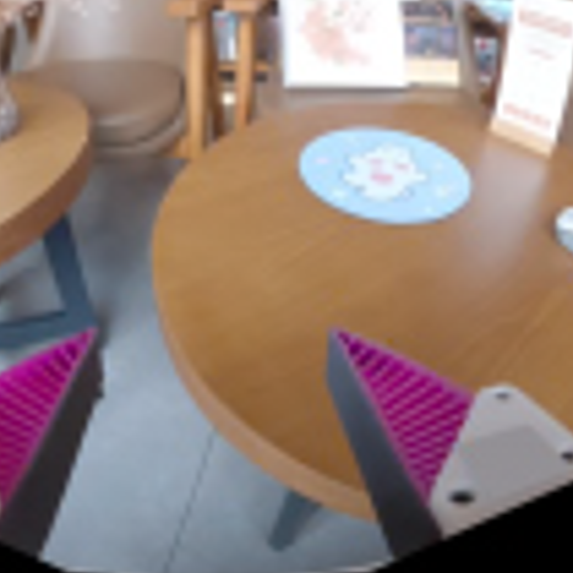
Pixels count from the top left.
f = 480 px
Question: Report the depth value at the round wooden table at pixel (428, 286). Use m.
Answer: 0.394 m.

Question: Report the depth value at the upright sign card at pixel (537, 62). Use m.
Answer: 0.532 m.

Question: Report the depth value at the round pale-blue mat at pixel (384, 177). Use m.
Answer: 0.516 m.

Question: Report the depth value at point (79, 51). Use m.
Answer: 1.089 m.

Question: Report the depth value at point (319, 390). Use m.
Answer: 0.317 m.

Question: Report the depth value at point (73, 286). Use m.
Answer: 0.778 m.

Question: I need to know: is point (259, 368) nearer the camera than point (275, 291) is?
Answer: Yes.

